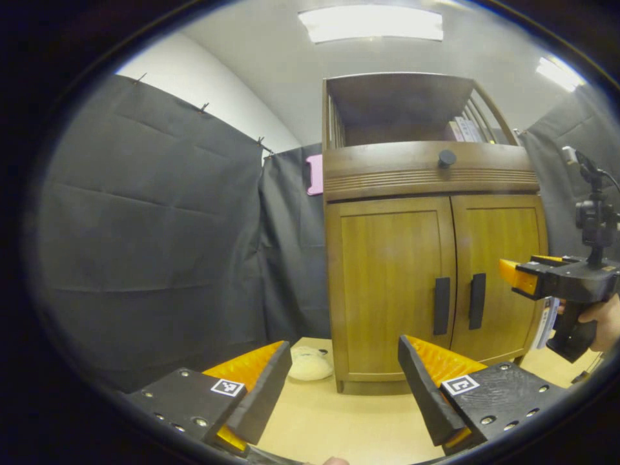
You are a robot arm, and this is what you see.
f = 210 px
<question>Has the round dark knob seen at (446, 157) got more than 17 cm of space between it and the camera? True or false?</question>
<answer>False.</answer>
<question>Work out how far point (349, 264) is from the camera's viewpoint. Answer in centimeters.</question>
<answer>That's 10.3 cm.</answer>
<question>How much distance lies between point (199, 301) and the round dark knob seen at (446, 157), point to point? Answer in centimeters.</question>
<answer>About 45.6 cm apart.</answer>
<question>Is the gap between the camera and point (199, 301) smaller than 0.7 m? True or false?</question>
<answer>True.</answer>
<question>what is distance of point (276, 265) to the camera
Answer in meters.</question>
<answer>I'd say 0.453 m.</answer>
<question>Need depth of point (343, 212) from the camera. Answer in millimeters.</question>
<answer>About 107 mm.</answer>
